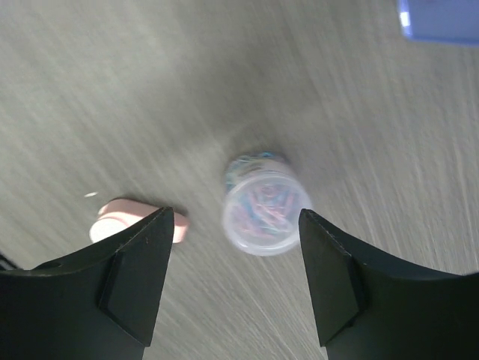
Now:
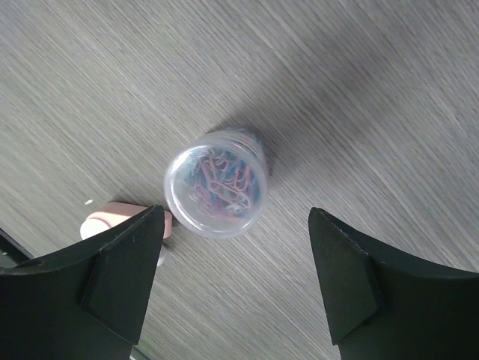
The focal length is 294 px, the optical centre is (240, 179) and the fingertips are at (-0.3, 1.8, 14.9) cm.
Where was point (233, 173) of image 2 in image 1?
[277, 200]
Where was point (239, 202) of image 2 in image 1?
[277, 225]
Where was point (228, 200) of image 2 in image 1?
[268, 222]
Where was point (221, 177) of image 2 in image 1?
[267, 202]
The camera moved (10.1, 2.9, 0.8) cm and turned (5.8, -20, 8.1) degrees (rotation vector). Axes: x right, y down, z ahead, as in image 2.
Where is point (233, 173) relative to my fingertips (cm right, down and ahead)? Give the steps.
Match in image 1: (277, 200)
Lens distortion: small
With the camera's turn undone = (277, 200) rotated by (-5.8, 20, -8.1) degrees = (397, 221)
Disparity in x = 397 - 233 = 164 px
Pixels from centre = 397 - 240 = 157 px
Depth = (focal length · move right - pixels from centre · move ahead) / disparity = (294 · 10.1 - 157 · 0.8) / 164 = (2969.4 - 125.6) / 164 = 2843.8 / 164 = 17.3 cm
Right of the camera = (x - centre x) · depth / focal length = (233 - 240) · 17.3 / 294 = -0.4 cm
Down from the camera = (y - centre y) · depth / focal length = (173 - 179) · 17.3 / 294 = -0.4 cm
From the fingertips = (right, down, depth) - fingertips = (-0.4, -0.4, 17.3) - (-0.3, 1.8, 14.9) = (-0.1, -2.2, 2.4) cm
Between the fingers? no
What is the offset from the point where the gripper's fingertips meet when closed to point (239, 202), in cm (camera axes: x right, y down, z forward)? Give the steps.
Match in image 1: (277, 225)
Lens distortion: small
With the camera's turn undone = (277, 225) rotated by (-5.8, 20, -8.1) degrees = (403, 249)
Disparity in x = 403 - 239 = 164 px
Pixels from centre = 403 - 240 = 163 px
Depth = (focal length · move right - pixels from centre · move ahead) / disparity = (294 · 10.1 - 163 · 0.8) / 164 = (2969.4 - 130.4) / 164 = 2839 / 164 = 17.3 cm
Right of the camera = (x - centre x) · depth / focal length = (239 - 240) · 17.3 / 294 = -0.1 cm
Down from the camera = (y - centre y) · depth / focal length = (202 - 179) · 17.3 / 294 = 1.4 cm
From the fingertips = (right, down, depth) - fingertips = (-0.1, 1.4, 17.3) - (-0.3, 1.8, 14.9) = (0.2, -0.4, 2.4) cm
Between the fingers? no
